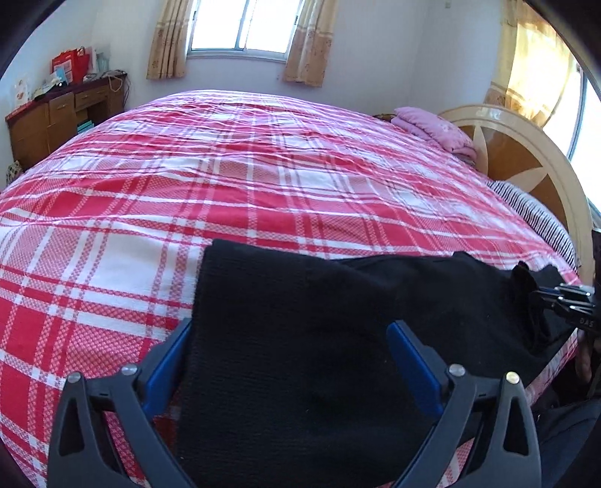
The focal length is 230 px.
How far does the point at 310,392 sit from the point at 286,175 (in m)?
0.230

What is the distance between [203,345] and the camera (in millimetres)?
87

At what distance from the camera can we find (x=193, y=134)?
0.318 m

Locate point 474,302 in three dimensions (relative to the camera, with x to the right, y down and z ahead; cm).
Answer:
(15.8, 4.0, 15.0)

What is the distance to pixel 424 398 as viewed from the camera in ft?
0.209

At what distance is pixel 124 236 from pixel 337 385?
15.5 centimetres

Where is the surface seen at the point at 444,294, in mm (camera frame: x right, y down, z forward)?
(114, 29, 145)

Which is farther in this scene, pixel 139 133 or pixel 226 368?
pixel 139 133

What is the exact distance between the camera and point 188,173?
20.8cm

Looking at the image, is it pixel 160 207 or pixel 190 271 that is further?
pixel 160 207

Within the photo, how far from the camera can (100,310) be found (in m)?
0.088

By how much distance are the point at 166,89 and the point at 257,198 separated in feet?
7.474

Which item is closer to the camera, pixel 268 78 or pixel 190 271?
pixel 190 271

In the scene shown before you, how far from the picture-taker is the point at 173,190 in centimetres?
18.1

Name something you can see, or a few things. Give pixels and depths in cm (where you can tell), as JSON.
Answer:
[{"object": "headboard", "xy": [526, 165]}, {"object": "pink pillow", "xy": [436, 130], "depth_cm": 100.9}, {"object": "bed", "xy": [263, 180], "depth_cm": 23.4}, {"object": "wooden dresser", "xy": [56, 116]}, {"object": "black pants", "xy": [319, 338], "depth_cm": 10.2}]

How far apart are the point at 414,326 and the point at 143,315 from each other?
0.507 feet

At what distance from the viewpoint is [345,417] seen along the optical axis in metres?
0.083

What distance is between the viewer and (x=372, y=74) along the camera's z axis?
1.648m
